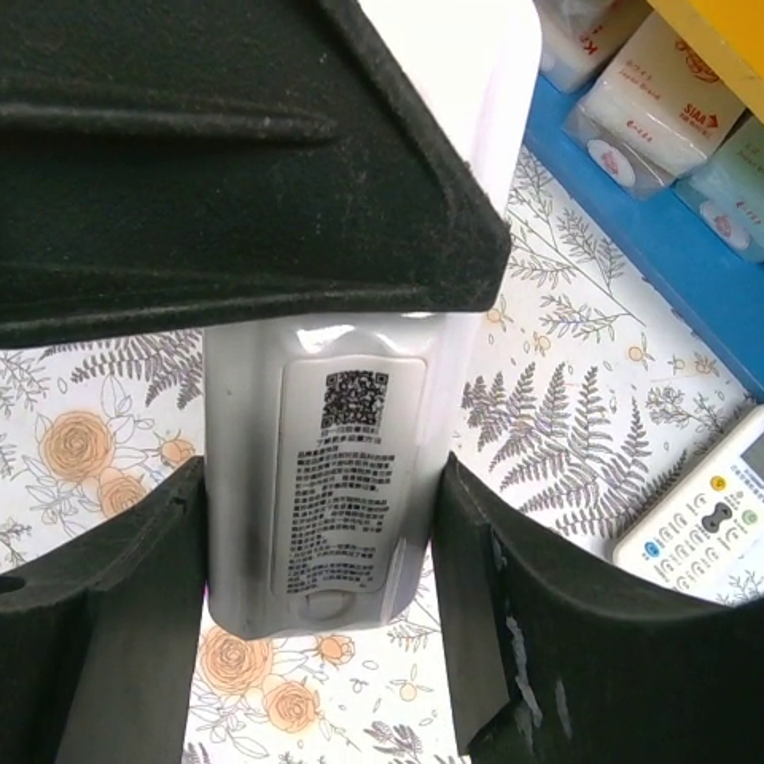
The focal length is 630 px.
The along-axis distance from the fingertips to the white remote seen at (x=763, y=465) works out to one hundred eight millimetres.
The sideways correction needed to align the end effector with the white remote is two hundred forty-one millimetres to the right.
